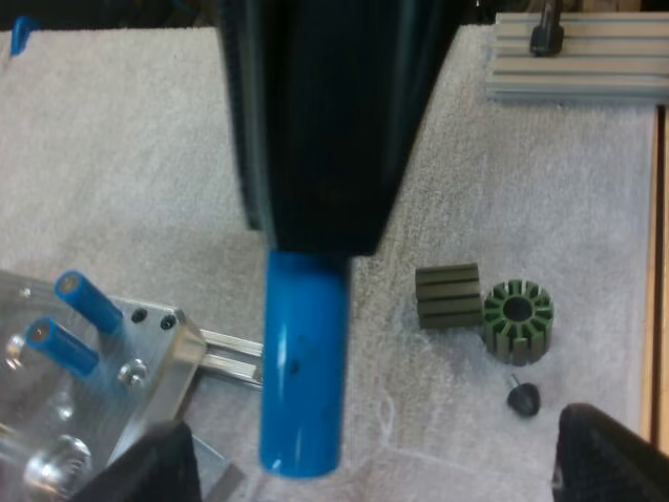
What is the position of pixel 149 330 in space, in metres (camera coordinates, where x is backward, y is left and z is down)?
(-0.404, 0.116, 0.050)

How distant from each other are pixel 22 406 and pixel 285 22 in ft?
1.232

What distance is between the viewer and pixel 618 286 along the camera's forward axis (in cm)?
41.0

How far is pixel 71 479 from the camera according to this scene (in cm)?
36.7

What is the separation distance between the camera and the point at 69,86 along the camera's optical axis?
65.4 centimetres

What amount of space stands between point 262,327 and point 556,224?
218 millimetres

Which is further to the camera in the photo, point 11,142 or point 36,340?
point 11,142

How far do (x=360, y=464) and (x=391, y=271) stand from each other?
0.445 ft

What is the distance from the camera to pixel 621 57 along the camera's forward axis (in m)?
0.491

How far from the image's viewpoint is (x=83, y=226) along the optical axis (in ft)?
1.792

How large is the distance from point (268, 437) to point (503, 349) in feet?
0.908

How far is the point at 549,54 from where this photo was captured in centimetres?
50.6

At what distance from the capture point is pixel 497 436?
37.8 cm

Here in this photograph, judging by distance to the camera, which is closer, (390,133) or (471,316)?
(390,133)

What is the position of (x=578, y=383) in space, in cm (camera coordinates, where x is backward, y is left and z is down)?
(-38.3, -14.7, 8.0)

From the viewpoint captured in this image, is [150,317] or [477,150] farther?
[477,150]

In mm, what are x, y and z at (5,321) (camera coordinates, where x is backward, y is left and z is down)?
(-434, 219, 47)

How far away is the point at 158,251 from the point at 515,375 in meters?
0.289

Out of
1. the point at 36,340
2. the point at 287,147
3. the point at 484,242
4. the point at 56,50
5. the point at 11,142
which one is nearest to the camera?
the point at 287,147

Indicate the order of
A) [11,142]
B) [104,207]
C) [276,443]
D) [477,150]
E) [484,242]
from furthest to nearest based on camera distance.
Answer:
[11,142] > [104,207] > [477,150] > [484,242] > [276,443]

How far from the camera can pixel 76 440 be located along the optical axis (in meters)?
0.376

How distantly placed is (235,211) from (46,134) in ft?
0.769

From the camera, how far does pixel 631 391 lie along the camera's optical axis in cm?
37.5
